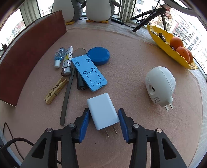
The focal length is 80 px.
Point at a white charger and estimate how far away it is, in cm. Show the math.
Location: (103, 112)
Opposite edges: (91, 115), (114, 107)
Apparent size = √((114 - 91)² + (115 - 107)²) = 24 px
Real size ≈ 3.4 cm
Distance from the camera = focal length × real size / apparent size = 80 × 3.4 / 24 = 11.3 cm
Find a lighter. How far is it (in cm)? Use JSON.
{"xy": [68, 60], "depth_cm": 14.7}
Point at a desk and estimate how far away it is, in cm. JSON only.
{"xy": [142, 116], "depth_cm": 12.7}
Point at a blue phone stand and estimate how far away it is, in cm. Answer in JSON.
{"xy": [89, 72], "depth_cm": 13.7}
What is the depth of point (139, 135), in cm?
6.2
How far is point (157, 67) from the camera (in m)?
0.116
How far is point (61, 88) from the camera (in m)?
0.136
